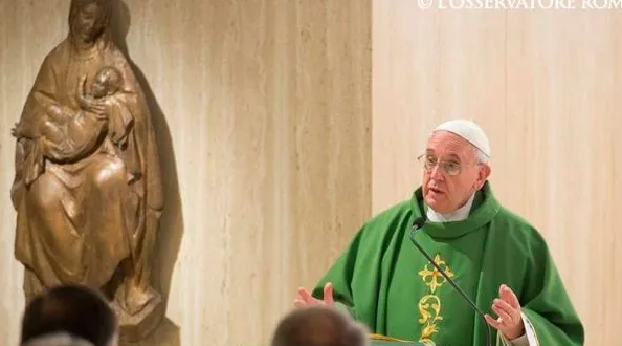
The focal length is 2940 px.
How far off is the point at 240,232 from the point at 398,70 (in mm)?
1238

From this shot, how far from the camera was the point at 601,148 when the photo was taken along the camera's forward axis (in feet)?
55.2

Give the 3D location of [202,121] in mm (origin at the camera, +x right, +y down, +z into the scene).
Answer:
(-593, -284, 16066)

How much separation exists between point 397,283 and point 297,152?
4.32m

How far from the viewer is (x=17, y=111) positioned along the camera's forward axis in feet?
53.4

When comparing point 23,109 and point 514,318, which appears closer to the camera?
point 514,318

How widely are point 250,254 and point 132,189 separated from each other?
84 cm

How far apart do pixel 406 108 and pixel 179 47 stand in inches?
50.8

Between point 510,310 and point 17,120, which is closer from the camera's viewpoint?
point 510,310

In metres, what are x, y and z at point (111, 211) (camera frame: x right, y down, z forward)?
(-1.05, 0.20, 15.44)

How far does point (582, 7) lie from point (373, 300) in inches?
219

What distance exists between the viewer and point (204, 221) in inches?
634

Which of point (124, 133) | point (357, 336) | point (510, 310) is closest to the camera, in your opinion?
point (357, 336)

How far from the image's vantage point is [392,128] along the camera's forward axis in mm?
16046

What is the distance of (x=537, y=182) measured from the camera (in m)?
16.6

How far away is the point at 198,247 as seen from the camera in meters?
16.1

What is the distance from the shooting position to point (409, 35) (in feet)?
53.1

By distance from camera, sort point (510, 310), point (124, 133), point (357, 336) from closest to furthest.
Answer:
point (357, 336) → point (510, 310) → point (124, 133)

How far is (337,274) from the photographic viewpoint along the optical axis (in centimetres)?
1181

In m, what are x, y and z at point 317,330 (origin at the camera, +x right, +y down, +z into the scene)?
(0.01, 0.31, 5.72)

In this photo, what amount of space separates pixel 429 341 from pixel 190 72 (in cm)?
515

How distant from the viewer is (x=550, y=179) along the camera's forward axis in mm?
16666

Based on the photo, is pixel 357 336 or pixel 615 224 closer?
pixel 357 336
